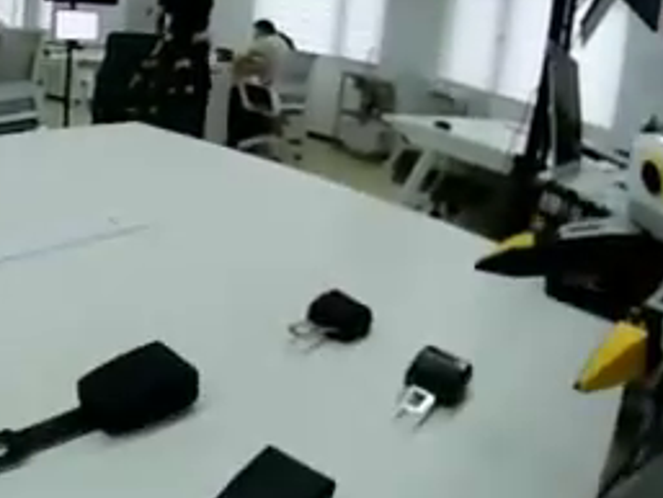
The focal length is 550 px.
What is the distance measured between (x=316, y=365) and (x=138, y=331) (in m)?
0.15

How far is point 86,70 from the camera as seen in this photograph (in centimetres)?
352.5

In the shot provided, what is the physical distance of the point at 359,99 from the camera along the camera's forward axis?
15.330 ft

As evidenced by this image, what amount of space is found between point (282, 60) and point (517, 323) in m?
4.01

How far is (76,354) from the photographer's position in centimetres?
38.4

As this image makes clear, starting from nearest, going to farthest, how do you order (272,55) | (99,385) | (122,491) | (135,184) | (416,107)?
(122,491)
(99,385)
(135,184)
(416,107)
(272,55)

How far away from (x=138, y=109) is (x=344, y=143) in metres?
2.34

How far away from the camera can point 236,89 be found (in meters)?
4.15

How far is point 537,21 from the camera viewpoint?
3.73 meters

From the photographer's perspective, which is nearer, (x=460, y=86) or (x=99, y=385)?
(x=99, y=385)

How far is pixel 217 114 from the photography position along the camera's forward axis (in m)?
4.20

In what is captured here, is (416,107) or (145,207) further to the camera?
(416,107)

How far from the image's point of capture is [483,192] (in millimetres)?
2618

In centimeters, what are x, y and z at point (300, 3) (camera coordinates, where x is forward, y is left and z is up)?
(470.2, 17.9, 224.2)

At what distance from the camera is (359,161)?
4441 mm

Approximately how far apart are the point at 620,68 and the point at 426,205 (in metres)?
2.21

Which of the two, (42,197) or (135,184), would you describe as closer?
(42,197)

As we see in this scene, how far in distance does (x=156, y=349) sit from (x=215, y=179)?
0.57 meters

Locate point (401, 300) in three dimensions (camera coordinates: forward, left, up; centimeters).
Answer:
(59.8, -7.8, -5.5)

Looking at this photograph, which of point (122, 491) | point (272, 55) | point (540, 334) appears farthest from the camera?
point (272, 55)

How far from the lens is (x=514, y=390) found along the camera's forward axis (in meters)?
0.47

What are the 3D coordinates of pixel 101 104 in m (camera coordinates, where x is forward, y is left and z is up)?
(2.785, 1.246, 0.825)

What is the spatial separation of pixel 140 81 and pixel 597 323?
270.5cm
